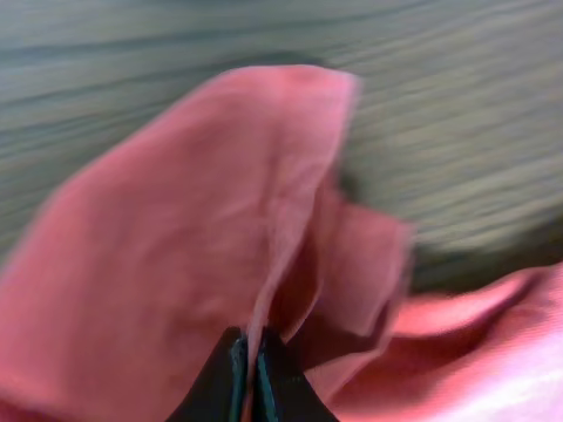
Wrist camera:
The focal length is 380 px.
Give the depth of the spot at (17, 144) relative to the camera. Use centimeters. About 13.0cm.
Is the spot at (340, 67) less than 30cm from the camera? Reply YES or NO. YES.
distance camera the spot at (192, 123)
Use centimeters. About 12.7cm.
If you measured from the camera, would the spot at (15, 24) or the spot at (115, 383) be closer? The spot at (115, 383).
Report the point-to-point distance between the spot at (17, 144) and the spot at (15, 24). Use centimeters. About 4.8cm.
what depth is the spot at (0, 206) at
Use centimeters. About 12.6cm.
What depth would a depth sensor at the camera report for the spot at (429, 396) in centimeters? About 11.4cm.
How far is the spot at (340, 67) away from the spot at (0, 206) in centimeters? About 13.4cm.
